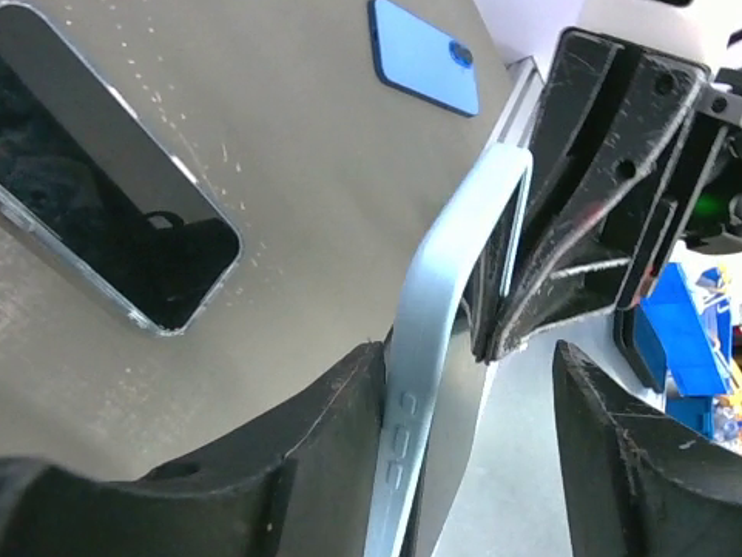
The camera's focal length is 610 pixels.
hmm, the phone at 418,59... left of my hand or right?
left

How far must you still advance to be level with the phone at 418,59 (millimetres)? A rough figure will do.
395

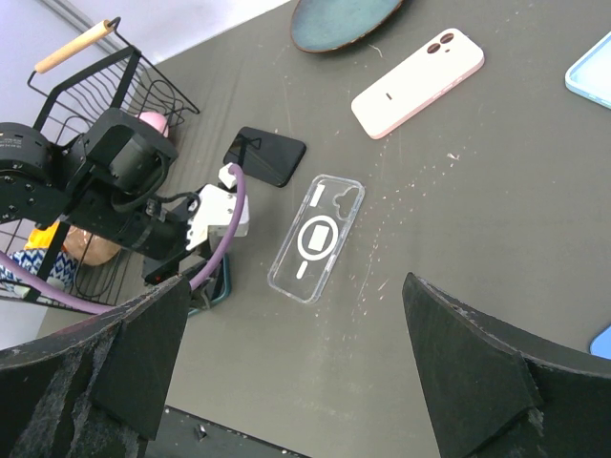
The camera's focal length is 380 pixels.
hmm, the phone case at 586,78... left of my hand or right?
right

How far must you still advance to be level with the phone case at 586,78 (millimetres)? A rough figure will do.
247

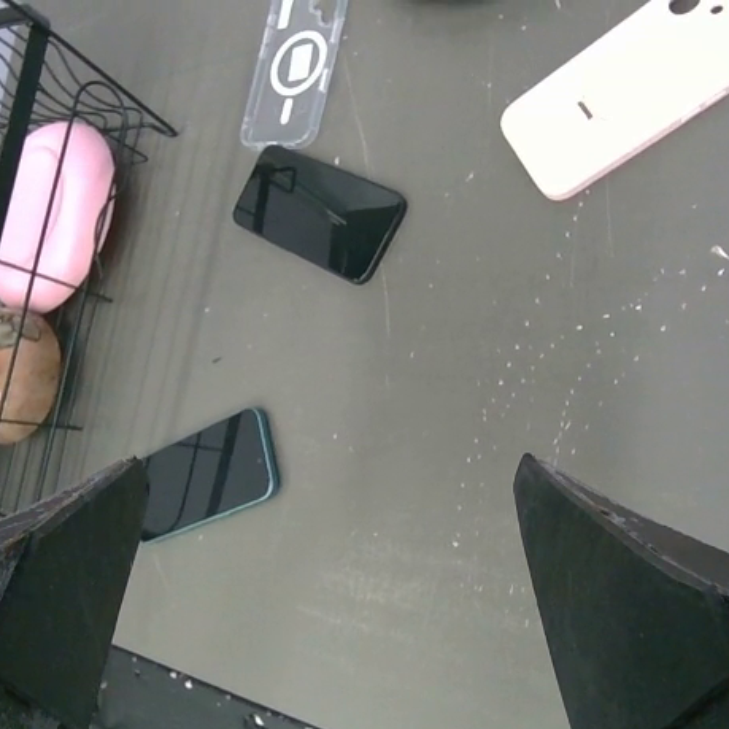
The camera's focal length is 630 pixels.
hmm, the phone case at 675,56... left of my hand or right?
right

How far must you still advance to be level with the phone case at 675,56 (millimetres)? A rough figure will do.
290

